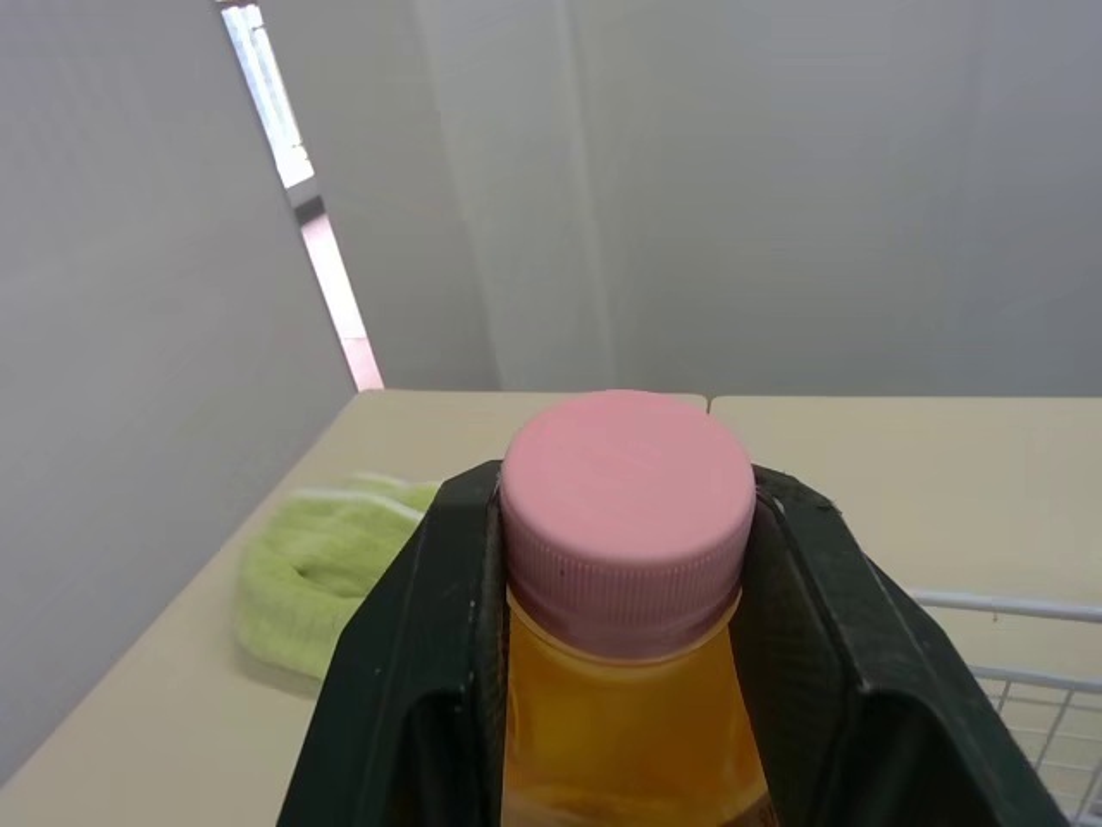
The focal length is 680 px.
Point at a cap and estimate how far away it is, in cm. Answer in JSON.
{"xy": [625, 486], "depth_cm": 8.0}
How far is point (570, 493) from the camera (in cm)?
7.9
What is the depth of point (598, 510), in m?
0.077
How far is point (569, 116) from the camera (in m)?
0.864
